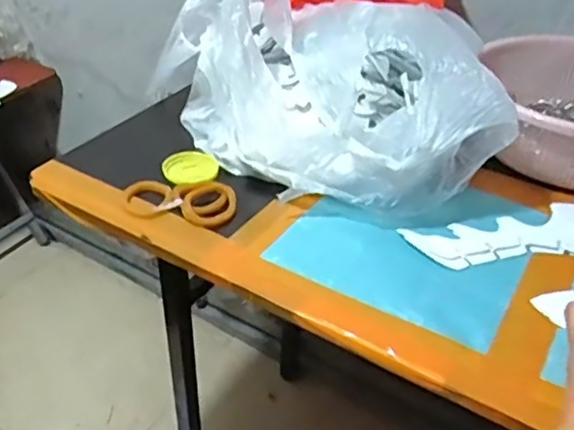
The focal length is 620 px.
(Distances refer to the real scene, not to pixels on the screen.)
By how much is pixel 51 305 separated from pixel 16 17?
76.1cm

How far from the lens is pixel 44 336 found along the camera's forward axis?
1499mm

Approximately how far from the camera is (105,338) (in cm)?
148.8

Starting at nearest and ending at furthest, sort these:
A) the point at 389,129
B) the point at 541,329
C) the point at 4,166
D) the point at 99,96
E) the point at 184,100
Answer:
the point at 541,329 < the point at 389,129 < the point at 184,100 < the point at 99,96 < the point at 4,166

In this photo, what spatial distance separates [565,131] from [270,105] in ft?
1.022

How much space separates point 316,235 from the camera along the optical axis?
2.181 feet

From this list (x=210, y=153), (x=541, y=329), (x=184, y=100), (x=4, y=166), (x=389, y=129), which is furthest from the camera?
(x=4, y=166)

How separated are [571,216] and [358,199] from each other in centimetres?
22.9

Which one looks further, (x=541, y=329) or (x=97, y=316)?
(x=97, y=316)

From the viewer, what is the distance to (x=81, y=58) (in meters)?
1.505

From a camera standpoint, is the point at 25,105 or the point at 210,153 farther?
the point at 25,105

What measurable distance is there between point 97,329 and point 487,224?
1.114 m

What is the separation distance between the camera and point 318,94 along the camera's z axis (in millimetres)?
690

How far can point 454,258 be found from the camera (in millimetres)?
642

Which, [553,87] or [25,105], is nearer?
[553,87]

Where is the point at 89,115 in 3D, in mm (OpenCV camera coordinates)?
(-525, -265, 1582)

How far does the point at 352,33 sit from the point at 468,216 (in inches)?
9.26

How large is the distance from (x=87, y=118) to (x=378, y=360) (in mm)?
1277

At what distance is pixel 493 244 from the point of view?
2.153 feet

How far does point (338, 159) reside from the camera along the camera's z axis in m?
0.668

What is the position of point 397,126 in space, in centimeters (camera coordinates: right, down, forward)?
(11.2, -9.1, 65.2)

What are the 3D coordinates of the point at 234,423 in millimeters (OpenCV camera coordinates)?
(-118, 461, 1360)

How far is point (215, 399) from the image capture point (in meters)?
1.384
